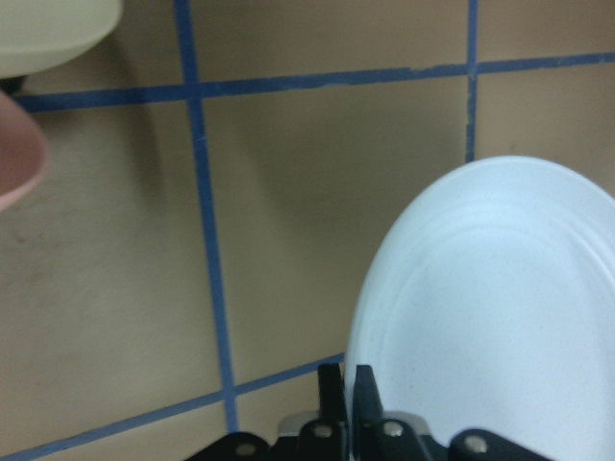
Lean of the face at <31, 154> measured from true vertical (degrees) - 29 deg
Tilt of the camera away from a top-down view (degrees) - 27 deg
